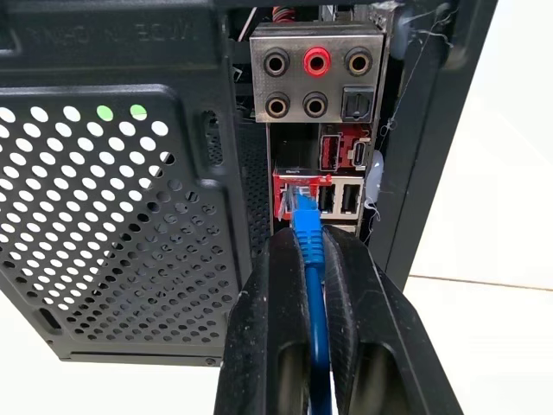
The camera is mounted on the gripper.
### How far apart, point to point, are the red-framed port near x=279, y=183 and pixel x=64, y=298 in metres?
Just about 0.122 m.

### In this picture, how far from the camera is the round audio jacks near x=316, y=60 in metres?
Somewhere near 0.092 m.

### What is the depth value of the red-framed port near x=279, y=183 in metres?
It's roughly 0.119 m from the lens.

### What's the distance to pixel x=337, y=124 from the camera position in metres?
Around 0.106 m.

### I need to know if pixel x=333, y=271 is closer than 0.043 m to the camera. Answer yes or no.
no

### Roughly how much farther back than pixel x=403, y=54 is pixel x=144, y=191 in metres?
Pixel x=144, y=191 is 0.030 m farther back.

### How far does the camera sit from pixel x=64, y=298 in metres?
Roughly 0.161 m.

